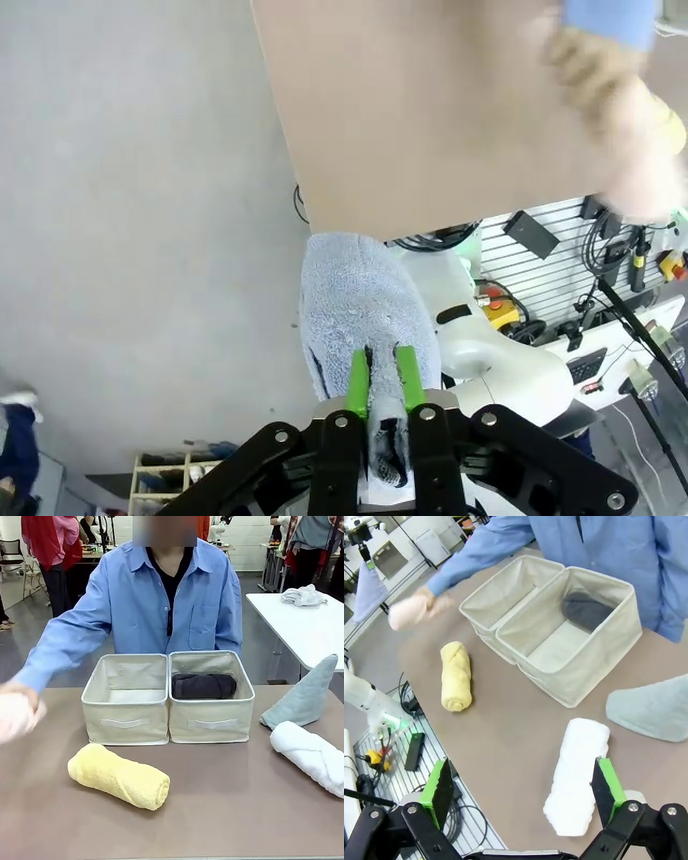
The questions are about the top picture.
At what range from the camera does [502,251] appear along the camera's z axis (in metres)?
0.79

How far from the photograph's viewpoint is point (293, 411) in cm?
237.0

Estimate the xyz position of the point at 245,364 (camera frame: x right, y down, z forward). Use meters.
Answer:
(-0.527, 0.543, 2.018)

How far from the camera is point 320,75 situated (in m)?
0.41

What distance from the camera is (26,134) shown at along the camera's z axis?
1098 mm

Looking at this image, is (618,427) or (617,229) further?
(618,427)

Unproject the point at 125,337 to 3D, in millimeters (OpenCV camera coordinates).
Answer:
(-1126, 388, 1788)

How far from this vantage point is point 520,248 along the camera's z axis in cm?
79.3

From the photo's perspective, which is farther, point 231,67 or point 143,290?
point 143,290

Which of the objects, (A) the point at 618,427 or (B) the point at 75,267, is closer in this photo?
(B) the point at 75,267

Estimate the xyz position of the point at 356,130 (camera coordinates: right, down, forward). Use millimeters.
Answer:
(16, -163, 456)

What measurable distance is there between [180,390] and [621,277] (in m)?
2.23

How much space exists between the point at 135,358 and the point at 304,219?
1.26m

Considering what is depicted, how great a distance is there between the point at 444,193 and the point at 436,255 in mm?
216

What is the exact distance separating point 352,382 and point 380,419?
0.02 m

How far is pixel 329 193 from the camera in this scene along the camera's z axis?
504 millimetres

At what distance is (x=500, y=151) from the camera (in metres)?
0.50

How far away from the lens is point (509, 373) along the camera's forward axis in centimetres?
49.7

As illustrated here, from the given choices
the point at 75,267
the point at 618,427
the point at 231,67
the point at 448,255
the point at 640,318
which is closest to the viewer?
the point at 448,255

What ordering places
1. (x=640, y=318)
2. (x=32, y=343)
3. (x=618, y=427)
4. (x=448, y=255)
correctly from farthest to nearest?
1. (x=618, y=427)
2. (x=32, y=343)
3. (x=640, y=318)
4. (x=448, y=255)

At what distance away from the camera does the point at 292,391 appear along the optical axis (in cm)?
222.1

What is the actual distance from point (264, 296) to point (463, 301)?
125.1 cm

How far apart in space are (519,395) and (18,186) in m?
1.84
